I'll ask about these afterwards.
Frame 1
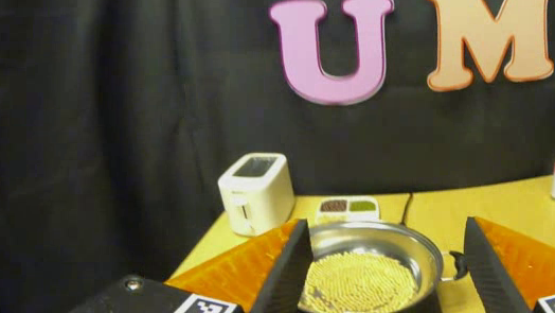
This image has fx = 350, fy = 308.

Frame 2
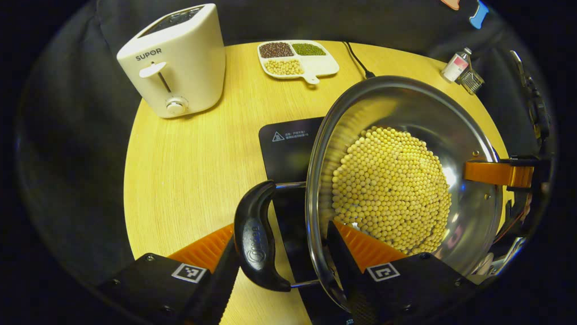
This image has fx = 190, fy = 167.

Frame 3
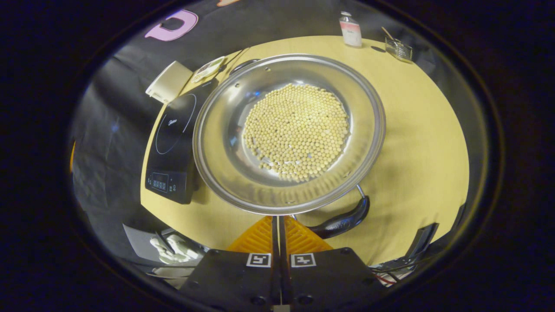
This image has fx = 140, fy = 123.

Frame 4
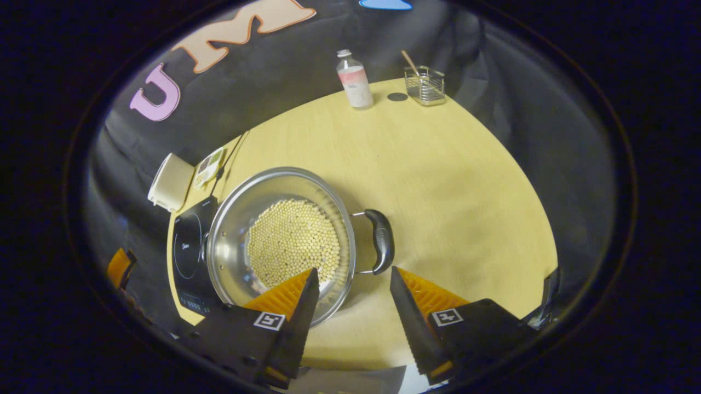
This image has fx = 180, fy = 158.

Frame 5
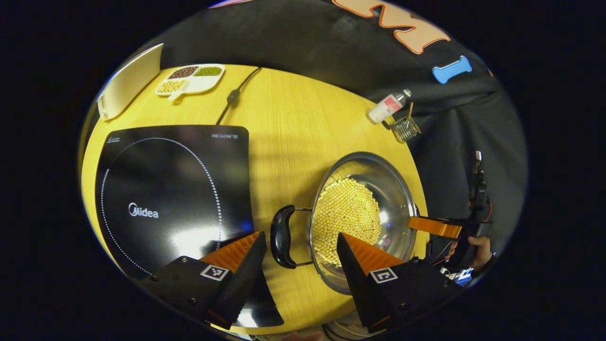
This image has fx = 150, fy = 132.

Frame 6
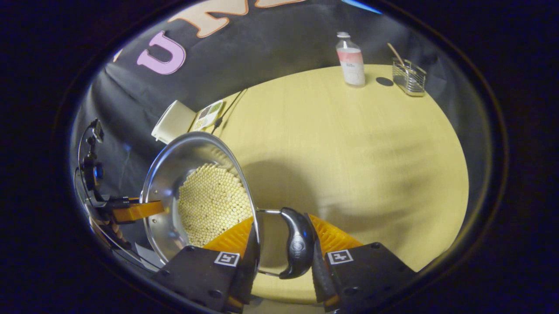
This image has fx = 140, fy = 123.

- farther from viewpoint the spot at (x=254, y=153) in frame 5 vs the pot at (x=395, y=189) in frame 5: The pot at (x=395, y=189) in frame 5.
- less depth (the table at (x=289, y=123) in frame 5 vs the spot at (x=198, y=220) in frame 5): The spot at (x=198, y=220) in frame 5.
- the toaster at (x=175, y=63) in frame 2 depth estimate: 14.3 cm.
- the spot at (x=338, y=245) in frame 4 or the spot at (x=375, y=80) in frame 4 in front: The spot at (x=338, y=245) in frame 4.
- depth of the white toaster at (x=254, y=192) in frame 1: 72.1 cm.
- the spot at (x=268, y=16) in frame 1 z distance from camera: 76.5 cm.
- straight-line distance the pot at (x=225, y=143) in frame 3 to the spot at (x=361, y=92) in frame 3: 24.1 cm.
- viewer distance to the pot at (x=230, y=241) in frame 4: 26.9 cm.
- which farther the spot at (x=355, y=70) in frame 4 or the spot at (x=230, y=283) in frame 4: The spot at (x=355, y=70) in frame 4.
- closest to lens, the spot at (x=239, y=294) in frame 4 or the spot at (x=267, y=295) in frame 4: The spot at (x=267, y=295) in frame 4.
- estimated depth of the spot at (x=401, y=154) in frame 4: 30.4 cm.
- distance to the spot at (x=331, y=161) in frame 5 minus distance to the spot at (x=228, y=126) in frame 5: 12.0 cm.
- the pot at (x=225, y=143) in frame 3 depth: 23.9 cm.
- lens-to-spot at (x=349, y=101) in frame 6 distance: 28.7 cm.
